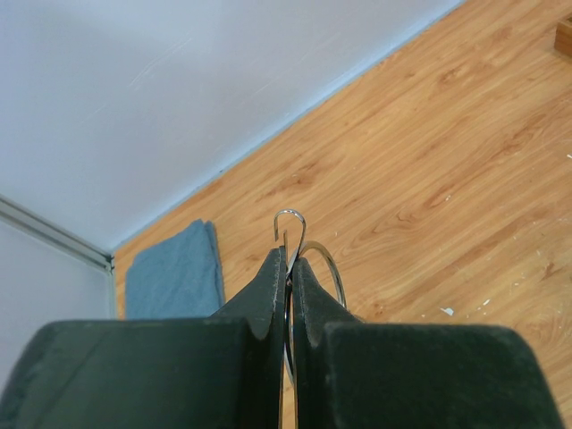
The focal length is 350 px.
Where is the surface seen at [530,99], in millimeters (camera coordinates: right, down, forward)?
(350, -173, 506)

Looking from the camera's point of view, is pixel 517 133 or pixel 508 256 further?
pixel 517 133

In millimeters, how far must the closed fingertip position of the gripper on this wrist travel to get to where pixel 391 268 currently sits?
345

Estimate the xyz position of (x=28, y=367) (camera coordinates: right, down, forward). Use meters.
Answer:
(-0.024, 0.014, 0.031)

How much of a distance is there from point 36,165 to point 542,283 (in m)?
0.785

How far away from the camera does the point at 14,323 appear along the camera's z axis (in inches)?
20.76

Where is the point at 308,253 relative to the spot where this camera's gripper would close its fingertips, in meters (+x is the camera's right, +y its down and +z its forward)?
(0.027, 0.036, 0.388)

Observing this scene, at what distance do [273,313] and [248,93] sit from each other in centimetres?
66.0

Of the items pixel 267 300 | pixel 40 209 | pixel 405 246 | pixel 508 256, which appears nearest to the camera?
pixel 267 300

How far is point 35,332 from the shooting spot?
1.800 feet

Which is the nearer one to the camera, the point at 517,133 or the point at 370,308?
the point at 370,308

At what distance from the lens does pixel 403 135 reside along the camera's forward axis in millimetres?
577

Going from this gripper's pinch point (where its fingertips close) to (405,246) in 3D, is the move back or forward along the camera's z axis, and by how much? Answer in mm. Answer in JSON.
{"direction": "forward", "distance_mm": 323}

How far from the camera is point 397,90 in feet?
2.106

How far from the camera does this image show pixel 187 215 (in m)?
0.722

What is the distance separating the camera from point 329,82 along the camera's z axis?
2.387 ft

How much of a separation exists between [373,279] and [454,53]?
0.454 meters

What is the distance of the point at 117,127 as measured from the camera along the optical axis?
62.9cm

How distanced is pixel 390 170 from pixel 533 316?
0.913ft

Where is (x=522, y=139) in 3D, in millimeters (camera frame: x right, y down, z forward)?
(319, -108, 477)

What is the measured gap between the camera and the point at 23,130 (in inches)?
22.56

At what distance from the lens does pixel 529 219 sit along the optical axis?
41.8 cm

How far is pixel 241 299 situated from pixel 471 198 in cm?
45.4

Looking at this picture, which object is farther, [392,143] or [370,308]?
[392,143]

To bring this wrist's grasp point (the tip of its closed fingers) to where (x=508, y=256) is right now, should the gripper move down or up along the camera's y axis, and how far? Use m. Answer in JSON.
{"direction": "down", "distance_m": 0.027}

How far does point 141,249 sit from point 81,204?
14.7 centimetres

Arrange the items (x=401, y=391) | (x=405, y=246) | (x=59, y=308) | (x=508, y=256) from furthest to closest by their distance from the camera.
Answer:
(x=59, y=308) > (x=405, y=246) > (x=508, y=256) > (x=401, y=391)
